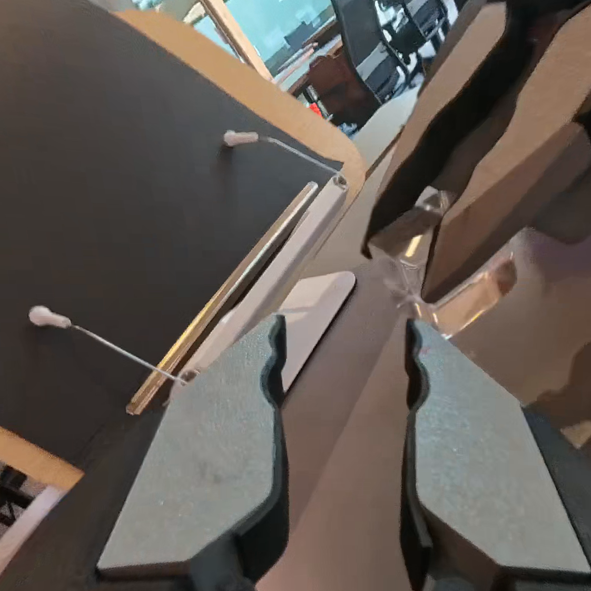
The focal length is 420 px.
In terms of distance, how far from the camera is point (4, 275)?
0.262 metres

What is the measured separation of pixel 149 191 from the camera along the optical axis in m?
0.313

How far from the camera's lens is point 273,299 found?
0.288 m

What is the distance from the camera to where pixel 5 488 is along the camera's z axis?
1.768 meters

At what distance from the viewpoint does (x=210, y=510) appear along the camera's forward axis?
0.224ft

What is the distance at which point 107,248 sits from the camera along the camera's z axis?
0.934ft

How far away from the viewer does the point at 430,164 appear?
17.1 cm

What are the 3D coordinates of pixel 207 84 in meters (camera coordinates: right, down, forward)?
(-0.063, -0.160, 0.380)

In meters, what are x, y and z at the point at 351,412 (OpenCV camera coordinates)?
(0.040, 0.081, 0.273)

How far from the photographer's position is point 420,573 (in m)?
0.154

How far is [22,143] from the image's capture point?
1.022 feet

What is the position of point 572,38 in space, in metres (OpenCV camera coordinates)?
(0.082, -0.073, 0.127)
